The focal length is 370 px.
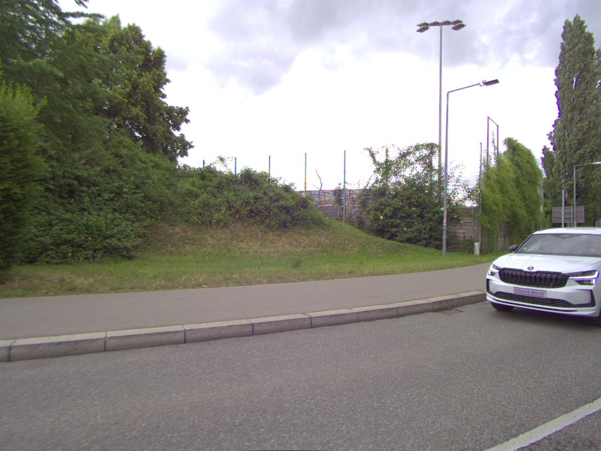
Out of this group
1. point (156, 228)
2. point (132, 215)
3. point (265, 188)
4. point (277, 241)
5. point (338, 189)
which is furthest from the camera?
point (338, 189)

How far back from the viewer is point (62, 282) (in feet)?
24.8

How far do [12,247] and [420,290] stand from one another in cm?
894

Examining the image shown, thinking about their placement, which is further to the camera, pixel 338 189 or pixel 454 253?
pixel 338 189

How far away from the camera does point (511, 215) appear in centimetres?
2727

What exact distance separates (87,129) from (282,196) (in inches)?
360

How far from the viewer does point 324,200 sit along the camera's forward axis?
76.7 feet

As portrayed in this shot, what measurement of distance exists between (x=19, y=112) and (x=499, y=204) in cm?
2544

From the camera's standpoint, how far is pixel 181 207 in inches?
692

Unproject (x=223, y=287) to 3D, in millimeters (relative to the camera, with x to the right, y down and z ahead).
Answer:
(-1633, 1255, 7773)

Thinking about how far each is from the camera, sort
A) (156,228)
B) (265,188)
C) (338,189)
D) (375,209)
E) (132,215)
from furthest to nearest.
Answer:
(338,189) → (375,209) → (265,188) → (156,228) → (132,215)

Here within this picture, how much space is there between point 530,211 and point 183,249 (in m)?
31.1

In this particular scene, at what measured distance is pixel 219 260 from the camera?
13121mm

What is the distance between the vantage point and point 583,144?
4967 cm

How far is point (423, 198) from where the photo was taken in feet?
68.1

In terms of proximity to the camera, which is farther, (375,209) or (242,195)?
(375,209)

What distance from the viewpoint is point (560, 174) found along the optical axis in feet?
170

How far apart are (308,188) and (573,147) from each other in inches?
1837

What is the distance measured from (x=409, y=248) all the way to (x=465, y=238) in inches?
162

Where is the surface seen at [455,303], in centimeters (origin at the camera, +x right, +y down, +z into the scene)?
(323, 157, 778)

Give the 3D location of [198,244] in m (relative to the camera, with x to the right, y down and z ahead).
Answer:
(-4.37, 0.77, 15.76)

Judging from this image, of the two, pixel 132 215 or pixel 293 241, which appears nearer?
pixel 132 215

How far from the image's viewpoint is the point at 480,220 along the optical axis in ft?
67.8
